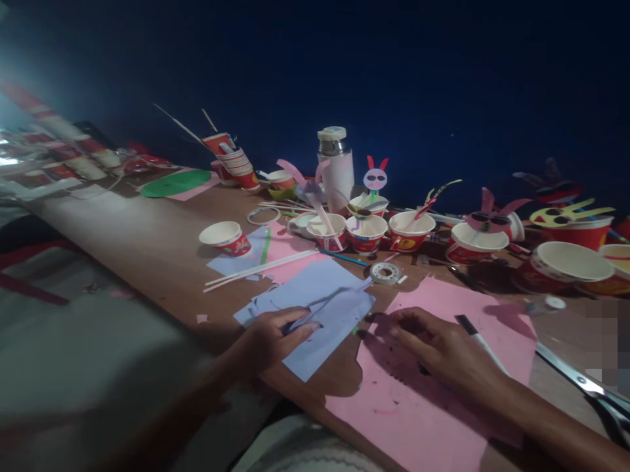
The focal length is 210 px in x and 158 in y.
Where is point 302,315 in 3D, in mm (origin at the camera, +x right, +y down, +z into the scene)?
(-15, 134, 266)

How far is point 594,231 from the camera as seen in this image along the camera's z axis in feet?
0.824

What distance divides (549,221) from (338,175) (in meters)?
0.363

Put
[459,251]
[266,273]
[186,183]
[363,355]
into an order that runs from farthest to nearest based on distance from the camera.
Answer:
1. [186,183]
2. [266,273]
3. [459,251]
4. [363,355]

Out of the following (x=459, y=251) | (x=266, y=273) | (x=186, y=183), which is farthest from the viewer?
(x=186, y=183)

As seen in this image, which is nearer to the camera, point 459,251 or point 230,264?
point 459,251

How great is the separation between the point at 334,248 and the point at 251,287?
177 millimetres

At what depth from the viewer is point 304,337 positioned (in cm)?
25.1

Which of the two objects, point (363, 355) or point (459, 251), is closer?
point (363, 355)

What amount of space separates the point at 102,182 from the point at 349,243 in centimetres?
114.7

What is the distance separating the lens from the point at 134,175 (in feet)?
3.153

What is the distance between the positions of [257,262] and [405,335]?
0.313 metres

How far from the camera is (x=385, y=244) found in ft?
1.316

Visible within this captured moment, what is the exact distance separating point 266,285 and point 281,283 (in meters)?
0.028

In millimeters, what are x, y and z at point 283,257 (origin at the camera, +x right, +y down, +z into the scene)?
(-63, 58, 434)

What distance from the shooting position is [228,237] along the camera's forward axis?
0.398m

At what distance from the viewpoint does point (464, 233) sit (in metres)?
0.296

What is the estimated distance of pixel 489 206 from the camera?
0.234 metres

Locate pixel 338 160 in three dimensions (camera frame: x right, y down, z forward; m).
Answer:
(0.045, -0.186, 0.375)

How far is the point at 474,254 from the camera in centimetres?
29.6

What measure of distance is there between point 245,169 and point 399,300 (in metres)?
0.608

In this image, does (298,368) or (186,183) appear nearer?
(298,368)

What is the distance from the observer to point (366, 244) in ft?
1.170
